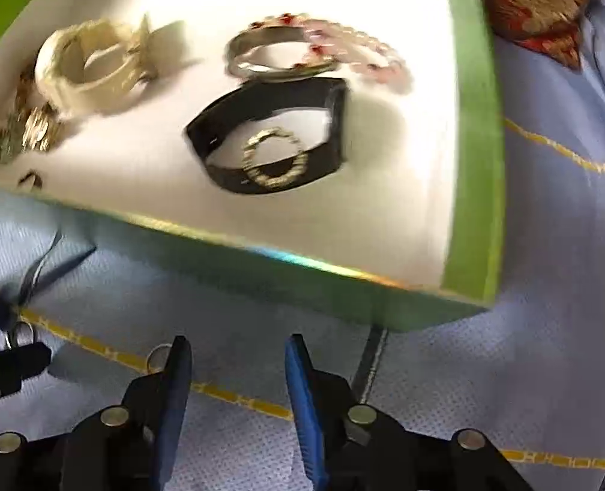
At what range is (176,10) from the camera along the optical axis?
0.20m

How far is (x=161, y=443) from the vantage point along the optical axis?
0.07m

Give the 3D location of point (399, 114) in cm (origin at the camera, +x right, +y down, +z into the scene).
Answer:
(4.9, -6.4, 17.1)

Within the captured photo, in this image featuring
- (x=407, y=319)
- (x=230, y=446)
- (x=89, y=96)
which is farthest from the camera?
(x=89, y=96)

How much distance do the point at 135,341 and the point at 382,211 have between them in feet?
0.39

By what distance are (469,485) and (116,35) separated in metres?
0.26

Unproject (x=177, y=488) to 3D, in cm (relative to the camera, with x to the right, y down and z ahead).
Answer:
(-4.7, 10.0, 12.1)

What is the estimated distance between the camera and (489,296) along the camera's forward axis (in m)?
0.07

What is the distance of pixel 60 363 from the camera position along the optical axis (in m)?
0.14

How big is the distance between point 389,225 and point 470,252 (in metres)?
0.06

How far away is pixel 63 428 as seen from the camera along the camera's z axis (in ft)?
0.41

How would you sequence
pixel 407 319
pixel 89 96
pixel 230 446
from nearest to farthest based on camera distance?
pixel 407 319
pixel 230 446
pixel 89 96

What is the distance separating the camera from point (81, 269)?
150 mm

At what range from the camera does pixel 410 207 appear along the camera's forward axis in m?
0.16

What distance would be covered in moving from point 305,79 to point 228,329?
11.1 cm

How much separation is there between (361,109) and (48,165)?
0.552 feet

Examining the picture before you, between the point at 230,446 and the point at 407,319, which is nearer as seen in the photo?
the point at 407,319

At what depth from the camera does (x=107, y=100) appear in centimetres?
16.0

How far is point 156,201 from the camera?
0.517ft

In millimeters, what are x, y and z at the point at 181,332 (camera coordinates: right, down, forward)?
(-49, 36, 143)

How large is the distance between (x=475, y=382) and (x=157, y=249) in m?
0.13

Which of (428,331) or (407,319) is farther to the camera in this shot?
(428,331)

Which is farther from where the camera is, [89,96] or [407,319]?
[89,96]
